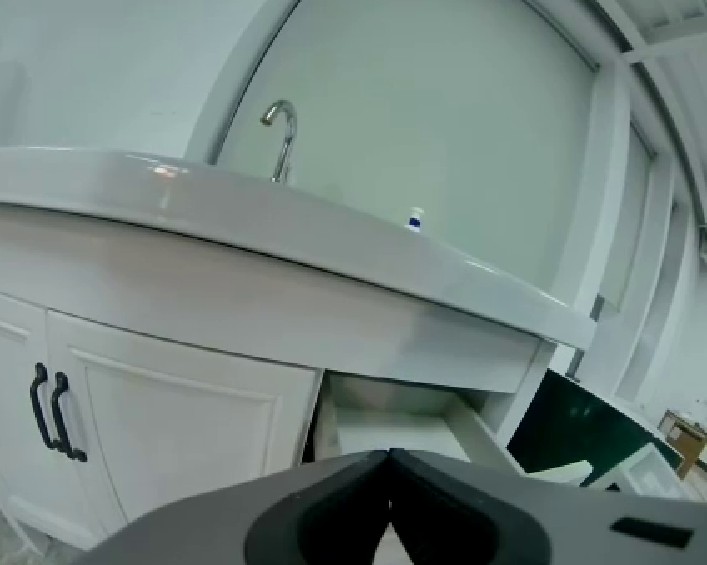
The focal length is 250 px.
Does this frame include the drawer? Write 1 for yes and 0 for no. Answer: 1
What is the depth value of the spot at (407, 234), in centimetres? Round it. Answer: 19
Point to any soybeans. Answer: No soybeans in view
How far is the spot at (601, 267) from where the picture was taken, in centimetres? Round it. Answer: 92
